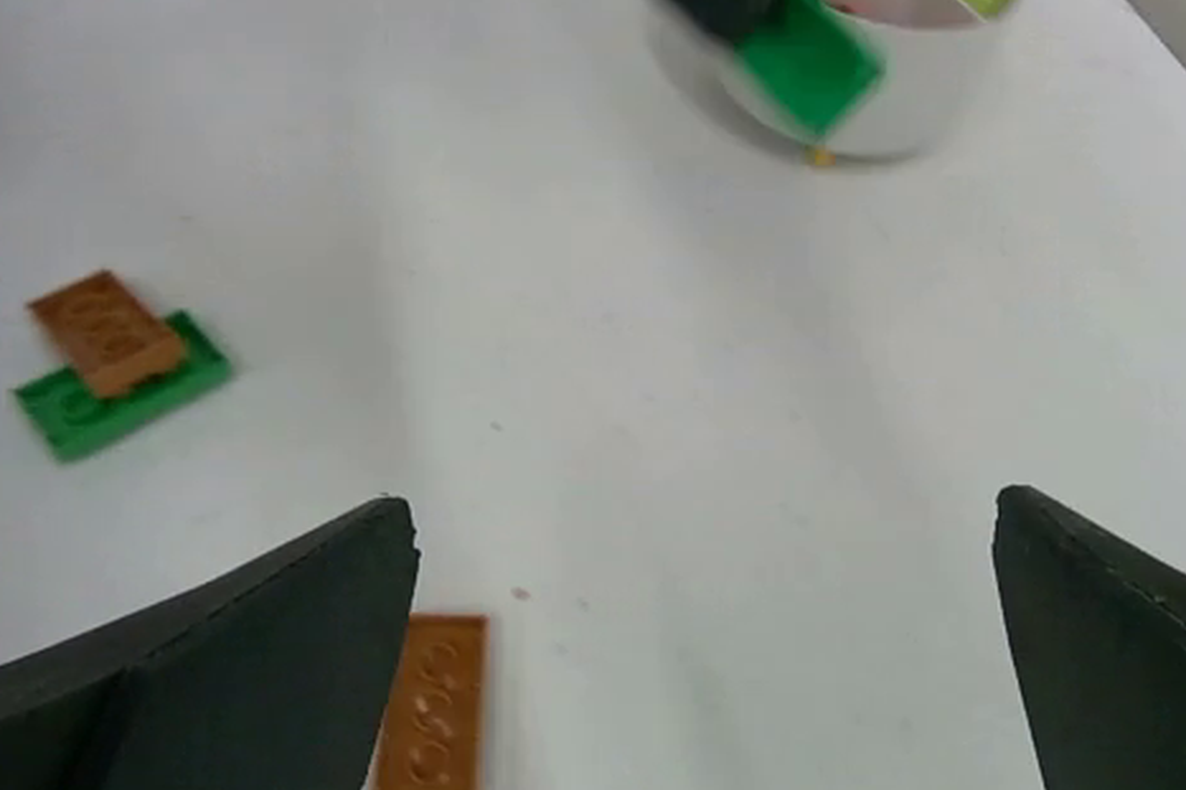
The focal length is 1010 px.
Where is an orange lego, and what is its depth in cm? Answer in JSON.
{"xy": [110, 339], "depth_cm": 35.8}
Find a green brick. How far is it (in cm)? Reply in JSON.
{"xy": [77, 422], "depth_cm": 34.8}
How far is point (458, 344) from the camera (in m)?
0.412
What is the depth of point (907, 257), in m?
0.493
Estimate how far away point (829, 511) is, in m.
0.403
